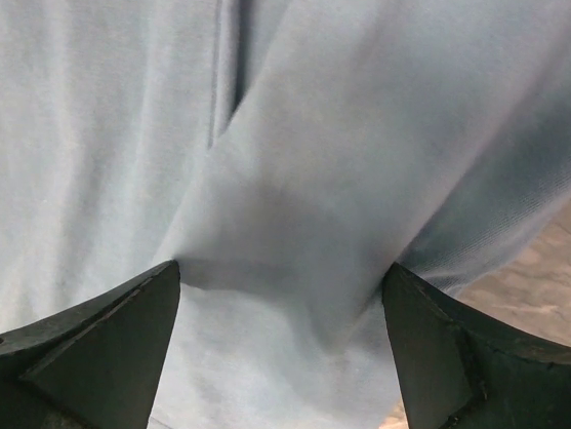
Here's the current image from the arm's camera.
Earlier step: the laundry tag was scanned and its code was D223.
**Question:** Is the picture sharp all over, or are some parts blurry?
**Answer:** It's somewhat soft, with parts of the picture looking blurry.

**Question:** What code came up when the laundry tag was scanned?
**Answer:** The laundry tag's code was D223.

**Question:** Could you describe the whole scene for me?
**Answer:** A soft blue-grey cloth, which looks like a garment, fills most of the view and hangs or lies in loose folds. Two dark gripper fingers reach in from the lower left and lower right. A patch of brown, wood-like surface is visible at the right edge.

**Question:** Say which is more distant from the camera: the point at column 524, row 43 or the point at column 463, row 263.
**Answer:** The point at column 463, row 263

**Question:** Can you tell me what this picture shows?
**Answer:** It shows a close-up of blue-grey fabric with folds in it, with two dark gripper fingers at the bottom and a bit of brown surface at the right.

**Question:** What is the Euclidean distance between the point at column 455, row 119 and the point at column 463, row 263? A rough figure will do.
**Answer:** 5 centimetres

